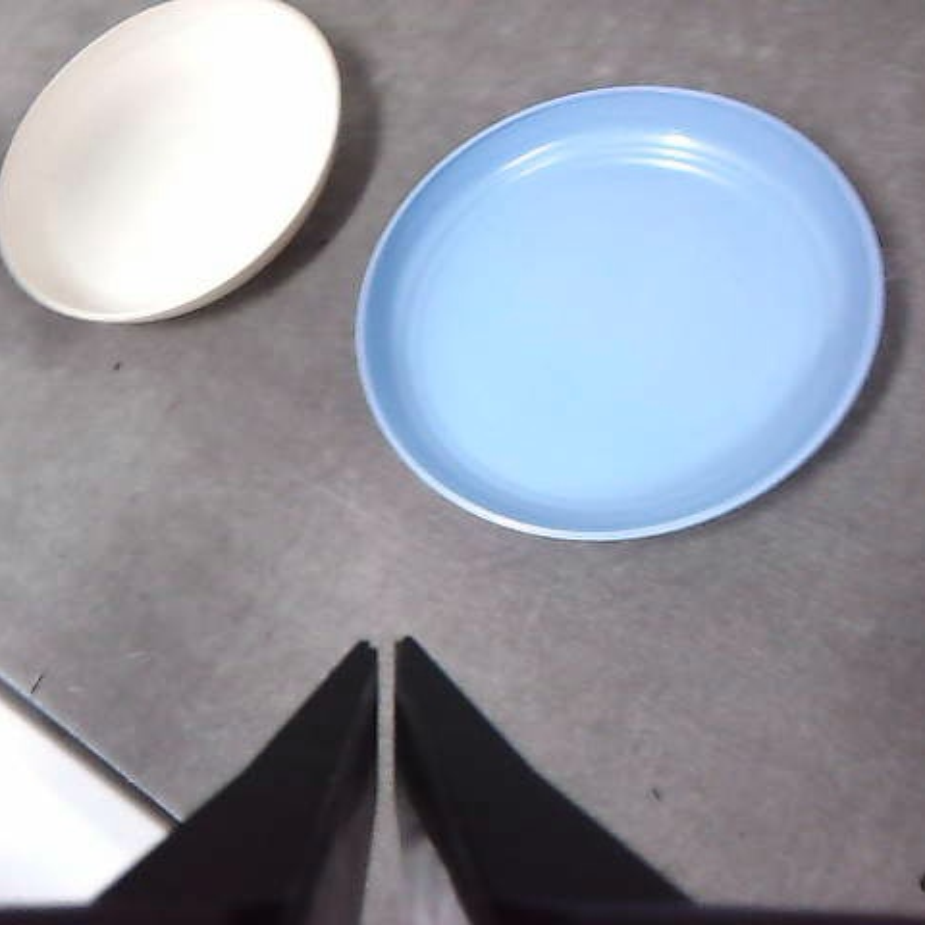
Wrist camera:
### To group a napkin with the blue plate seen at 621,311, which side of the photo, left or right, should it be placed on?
Right

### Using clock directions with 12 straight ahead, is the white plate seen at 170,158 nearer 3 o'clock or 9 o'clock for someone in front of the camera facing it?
3 o'clock

